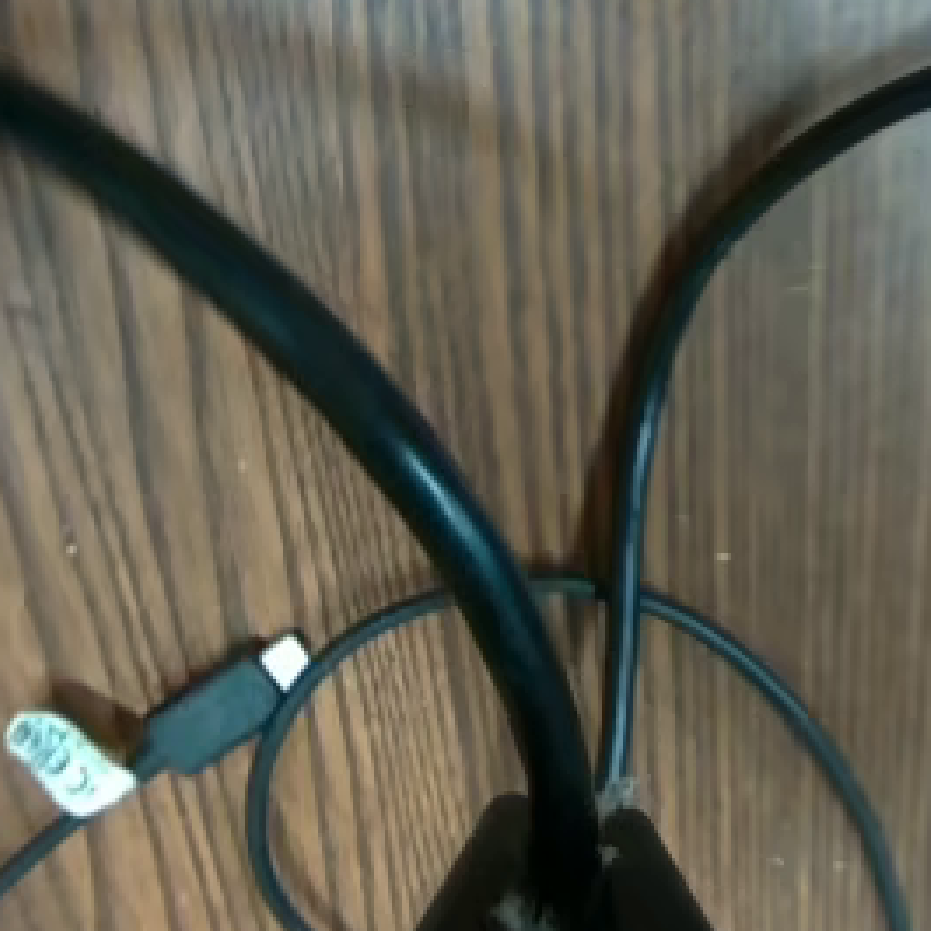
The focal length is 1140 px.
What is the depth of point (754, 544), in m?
0.17
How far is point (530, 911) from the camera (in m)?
0.07
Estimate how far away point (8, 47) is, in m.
0.14
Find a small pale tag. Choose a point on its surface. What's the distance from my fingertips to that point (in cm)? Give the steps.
Where the fingertips would meet: pixel (576, 857), depth ≈ 9.5 cm
Small pale tag: pixel (50, 747), depth ≈ 17.5 cm
Forward = object depth − fingertip depth = 17.5 − 9.5 = 8.0 cm
Right of the fingertips ≈ -8.2 cm
Down from the fingertips ≈ 1.2 cm
Total distance = √(forward² + right² + down²) = √(8.0² + (-8.2)² + 1.2²) = 11.5 cm
